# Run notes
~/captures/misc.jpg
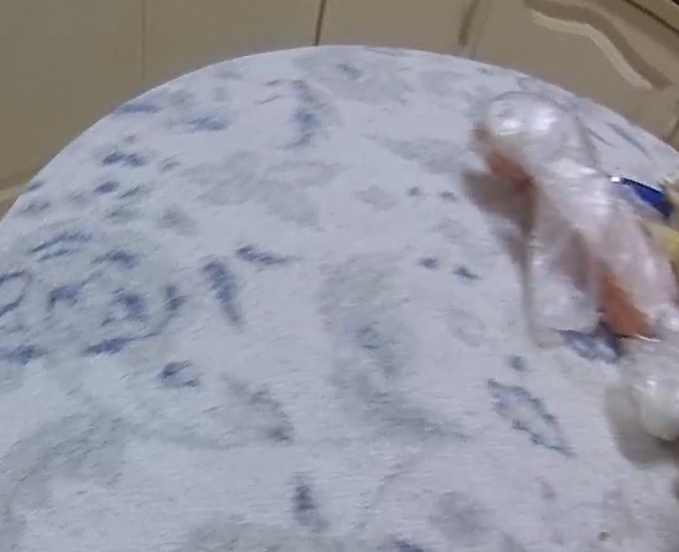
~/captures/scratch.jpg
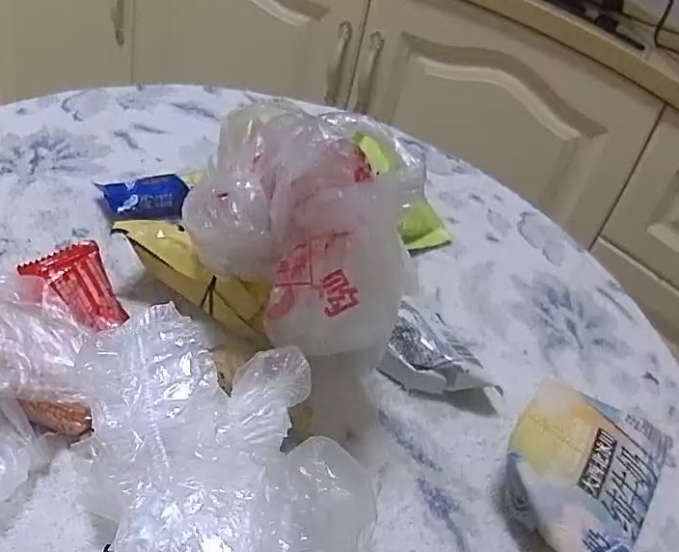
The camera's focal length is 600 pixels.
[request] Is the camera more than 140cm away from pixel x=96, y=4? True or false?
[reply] False.
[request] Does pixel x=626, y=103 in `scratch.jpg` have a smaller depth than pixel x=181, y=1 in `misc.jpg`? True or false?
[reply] True.
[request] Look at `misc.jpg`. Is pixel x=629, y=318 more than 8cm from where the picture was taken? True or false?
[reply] True.
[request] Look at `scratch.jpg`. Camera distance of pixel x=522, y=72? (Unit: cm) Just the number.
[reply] 74
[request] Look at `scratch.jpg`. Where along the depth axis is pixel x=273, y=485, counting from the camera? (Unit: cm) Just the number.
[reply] 10
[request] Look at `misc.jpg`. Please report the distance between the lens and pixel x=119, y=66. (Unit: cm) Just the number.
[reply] 108
